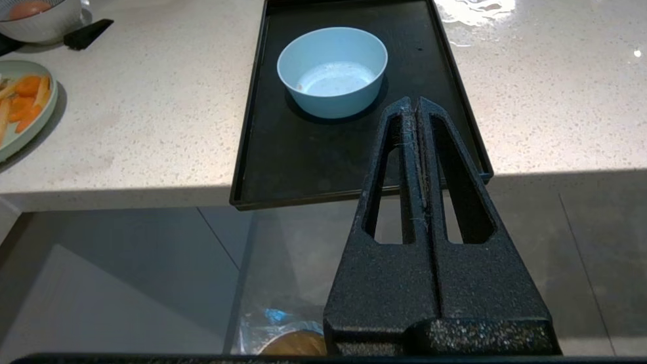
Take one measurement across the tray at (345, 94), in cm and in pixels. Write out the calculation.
Real size ~ 24.9 cm
Edges: (246, 105), (461, 82)
Size in the image = sqrt((461 - 246)**2 + (105 - 82)**2) = 216 px
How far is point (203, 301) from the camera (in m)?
0.920
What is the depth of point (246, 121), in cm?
45.5
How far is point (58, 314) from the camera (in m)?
0.536
